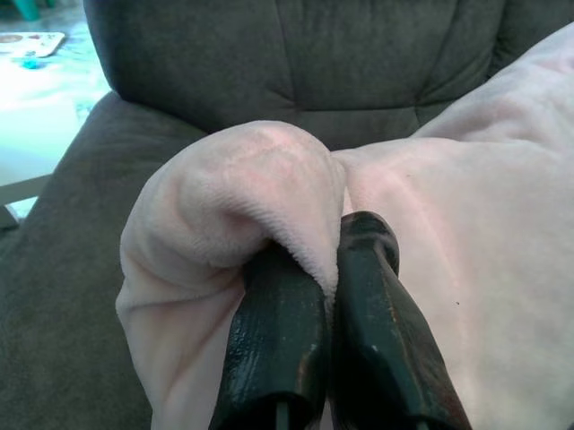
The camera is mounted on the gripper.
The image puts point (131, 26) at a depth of 19.9 in.
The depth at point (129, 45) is 20.3 in.
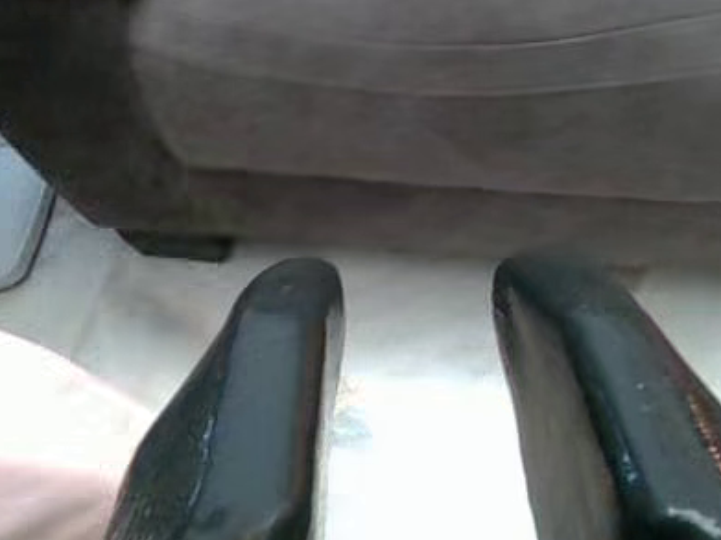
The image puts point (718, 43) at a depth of 20.7 in.
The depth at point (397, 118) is 24.1 in.
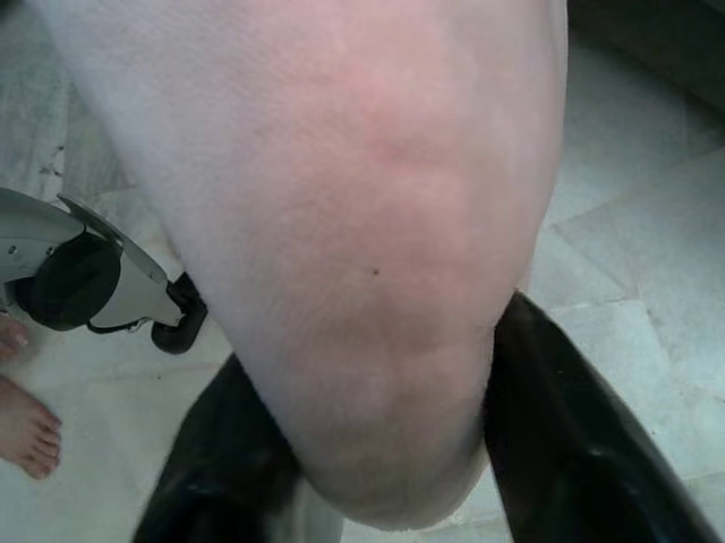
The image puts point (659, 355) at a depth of 24.1 in.
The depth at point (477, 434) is 2.8 in.
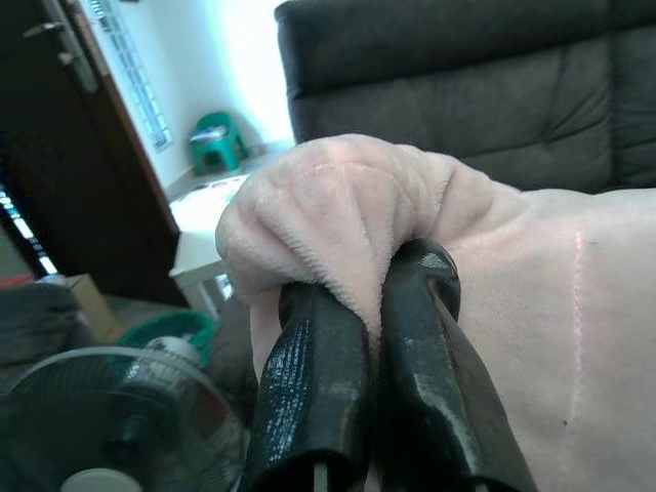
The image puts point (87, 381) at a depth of 21.1 in.
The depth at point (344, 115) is 35.0 in.
